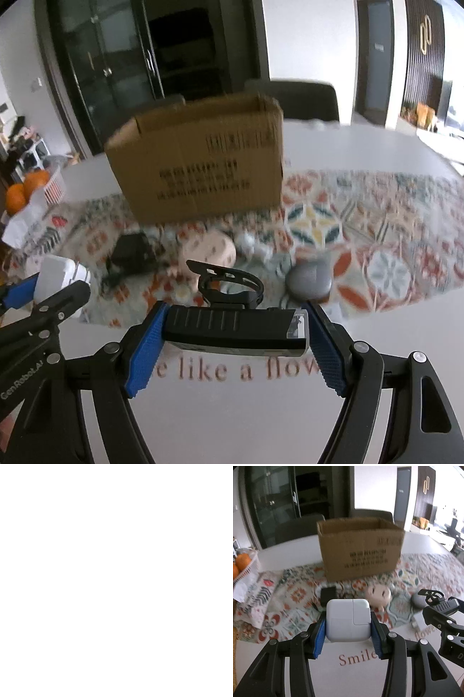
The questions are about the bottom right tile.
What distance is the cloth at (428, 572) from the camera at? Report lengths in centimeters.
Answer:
36.9
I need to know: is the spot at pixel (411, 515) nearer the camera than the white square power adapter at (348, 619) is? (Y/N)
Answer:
N.
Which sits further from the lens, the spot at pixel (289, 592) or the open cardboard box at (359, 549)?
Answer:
spot at pixel (289, 592)
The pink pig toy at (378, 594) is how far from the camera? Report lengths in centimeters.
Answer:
25.7
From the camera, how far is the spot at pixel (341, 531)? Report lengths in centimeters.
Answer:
34.5
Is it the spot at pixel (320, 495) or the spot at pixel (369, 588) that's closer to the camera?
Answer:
spot at pixel (369, 588)
